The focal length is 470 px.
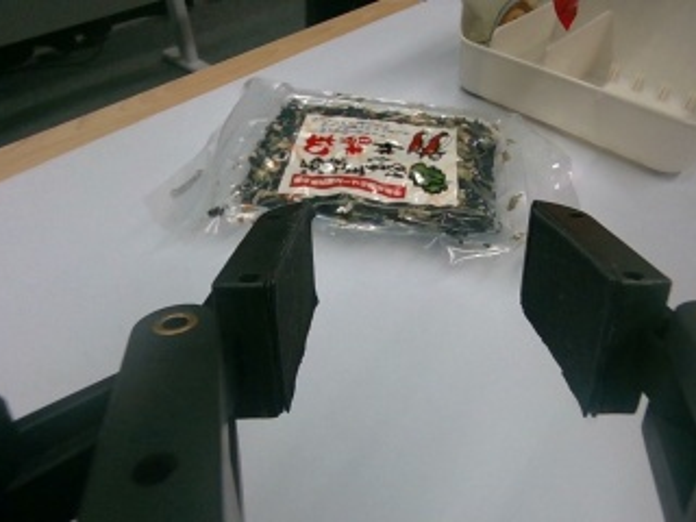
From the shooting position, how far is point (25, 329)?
26.4cm

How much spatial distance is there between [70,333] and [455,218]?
8.90 inches

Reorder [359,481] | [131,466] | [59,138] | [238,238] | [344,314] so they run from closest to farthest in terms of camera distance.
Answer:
[131,466]
[359,481]
[344,314]
[238,238]
[59,138]

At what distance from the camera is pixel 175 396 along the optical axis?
0.062 meters

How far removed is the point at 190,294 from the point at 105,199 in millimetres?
112

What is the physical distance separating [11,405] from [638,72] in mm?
539

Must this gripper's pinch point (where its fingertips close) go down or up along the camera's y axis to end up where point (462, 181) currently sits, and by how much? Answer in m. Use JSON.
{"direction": "up", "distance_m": 0.051}

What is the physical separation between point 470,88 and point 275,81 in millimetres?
177

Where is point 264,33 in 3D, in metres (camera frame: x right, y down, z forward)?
(-0.360, -0.994, 2.099)

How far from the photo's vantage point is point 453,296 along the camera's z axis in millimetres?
275

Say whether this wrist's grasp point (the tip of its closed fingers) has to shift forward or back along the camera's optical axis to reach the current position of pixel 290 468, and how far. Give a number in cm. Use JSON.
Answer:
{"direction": "forward", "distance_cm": 10.4}

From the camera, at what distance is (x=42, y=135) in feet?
1.365

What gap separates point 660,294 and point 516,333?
0.632 ft

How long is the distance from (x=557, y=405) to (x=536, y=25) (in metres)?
0.368

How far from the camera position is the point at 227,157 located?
344 millimetres

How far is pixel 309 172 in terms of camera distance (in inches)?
12.89

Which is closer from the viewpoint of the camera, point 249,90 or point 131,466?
point 131,466

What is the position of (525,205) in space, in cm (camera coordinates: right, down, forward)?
(11.9, -3.7, 30.6)

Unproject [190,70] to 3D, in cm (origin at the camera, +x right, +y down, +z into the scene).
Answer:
(-58.8, -71.7, 183.4)

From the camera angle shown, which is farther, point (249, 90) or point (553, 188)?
point (249, 90)

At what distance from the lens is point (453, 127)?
37.4 centimetres

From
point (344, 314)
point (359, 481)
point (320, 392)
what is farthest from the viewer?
point (344, 314)

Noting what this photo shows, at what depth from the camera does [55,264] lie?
29.6 cm

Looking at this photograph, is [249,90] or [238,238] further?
[249,90]

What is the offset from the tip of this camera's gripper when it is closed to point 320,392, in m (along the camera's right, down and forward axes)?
(-0.028, 0.070, 0.129)

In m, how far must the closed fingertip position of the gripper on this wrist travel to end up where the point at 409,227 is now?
0.186

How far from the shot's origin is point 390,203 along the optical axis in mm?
305
